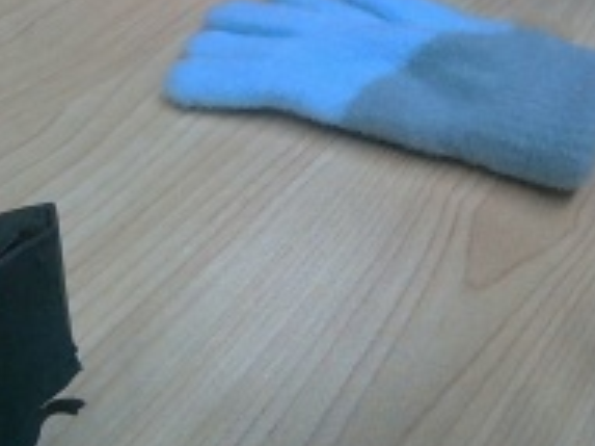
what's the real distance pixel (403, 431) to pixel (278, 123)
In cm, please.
9.9 centimetres.

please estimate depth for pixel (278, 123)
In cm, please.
19.6 centimetres.

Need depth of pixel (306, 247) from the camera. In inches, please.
6.4 inches.

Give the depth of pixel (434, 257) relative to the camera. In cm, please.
15.9 centimetres.

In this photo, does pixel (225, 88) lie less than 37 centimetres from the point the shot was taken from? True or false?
True.

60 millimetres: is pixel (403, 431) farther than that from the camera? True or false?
True.

